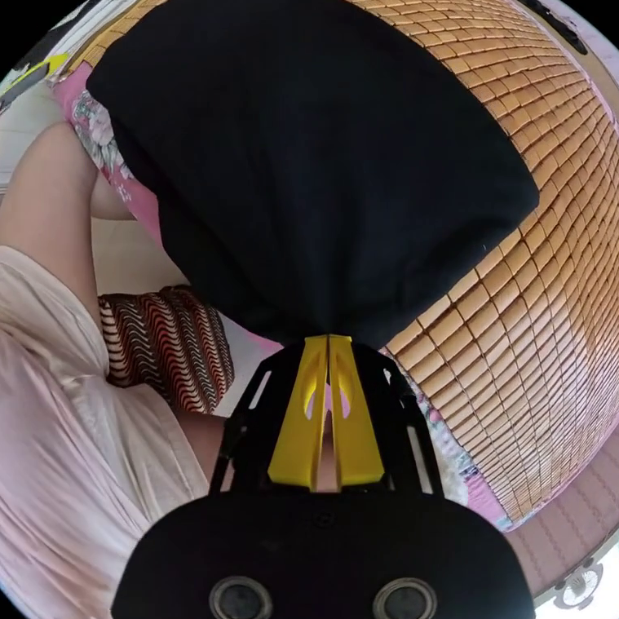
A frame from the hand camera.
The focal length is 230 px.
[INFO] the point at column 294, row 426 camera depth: 6.9 centimeters
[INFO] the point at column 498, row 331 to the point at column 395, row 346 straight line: 13.4 centimeters
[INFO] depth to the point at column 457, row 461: 25.7 centimeters
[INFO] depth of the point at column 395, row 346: 22.0 centimeters
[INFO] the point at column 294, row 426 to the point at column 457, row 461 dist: 35.9 centimeters
